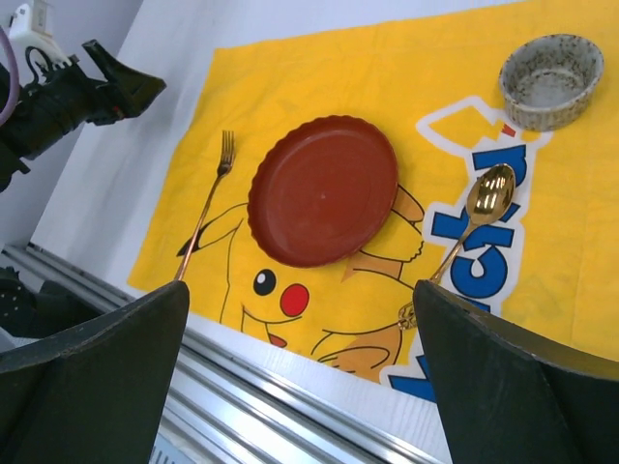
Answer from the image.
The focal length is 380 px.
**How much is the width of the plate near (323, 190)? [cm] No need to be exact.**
The plate near (323, 190): about 17cm.

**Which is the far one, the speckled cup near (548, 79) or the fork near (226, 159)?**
the fork

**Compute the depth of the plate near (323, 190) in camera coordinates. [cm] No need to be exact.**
The camera is 41cm from the plate near (323, 190).

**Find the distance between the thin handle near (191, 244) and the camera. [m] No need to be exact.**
It's roughly 0.49m from the lens.

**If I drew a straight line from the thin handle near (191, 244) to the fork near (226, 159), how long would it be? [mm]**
Roughly 120mm in a straight line.

